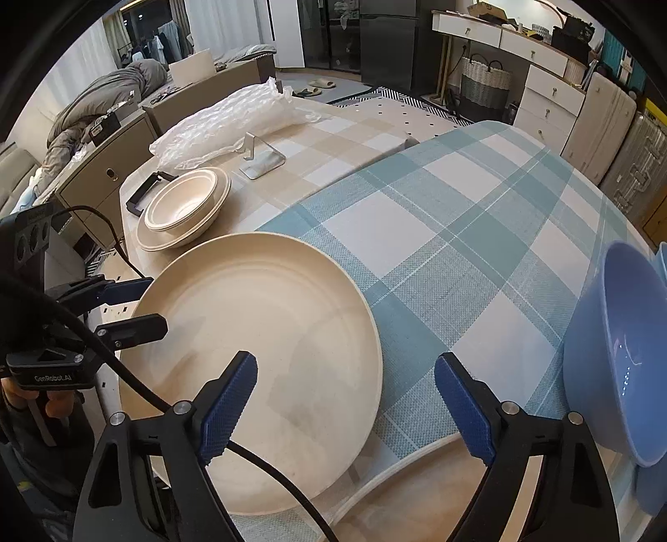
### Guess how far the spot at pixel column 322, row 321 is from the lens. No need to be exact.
6in

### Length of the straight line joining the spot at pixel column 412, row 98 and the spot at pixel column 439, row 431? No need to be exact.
75in

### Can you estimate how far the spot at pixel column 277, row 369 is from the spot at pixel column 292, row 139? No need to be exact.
17in

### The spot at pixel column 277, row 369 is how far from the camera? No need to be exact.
6in

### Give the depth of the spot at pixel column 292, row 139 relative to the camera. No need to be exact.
17in

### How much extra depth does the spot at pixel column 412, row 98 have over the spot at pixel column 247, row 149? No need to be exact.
38in

